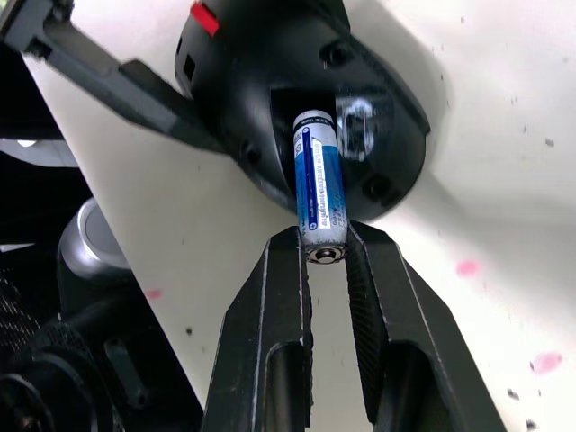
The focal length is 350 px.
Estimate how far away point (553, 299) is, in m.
0.11
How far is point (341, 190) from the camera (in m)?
0.10
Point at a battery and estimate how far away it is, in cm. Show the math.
Pixel: (322, 218)
Edges: (296, 189), (342, 184)
Size in the image = √((342 − 296)² + (189 − 184)²) = 46 px
True size ≈ 1.3 cm
Distance = focal length × true size ÷ size in the image = 350 × 1.3 ÷ 46 = 9.9 cm
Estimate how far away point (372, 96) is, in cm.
10.9
